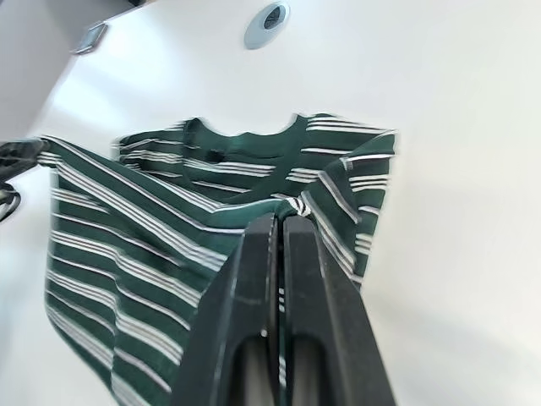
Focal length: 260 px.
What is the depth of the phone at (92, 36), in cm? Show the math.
Real size: about 8.8 cm
Opposite edges: (81, 53), (103, 22)
Size in pixels = sqrt((103 - 81)^2 + (53 - 22)^2) = 38 px
Distance from the camera = focal length * real size / size in pixels = 260 * 8.8 / 38 = 60.2 cm
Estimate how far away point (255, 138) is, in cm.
21.5
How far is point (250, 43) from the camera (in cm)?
26.7
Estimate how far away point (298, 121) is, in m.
0.201
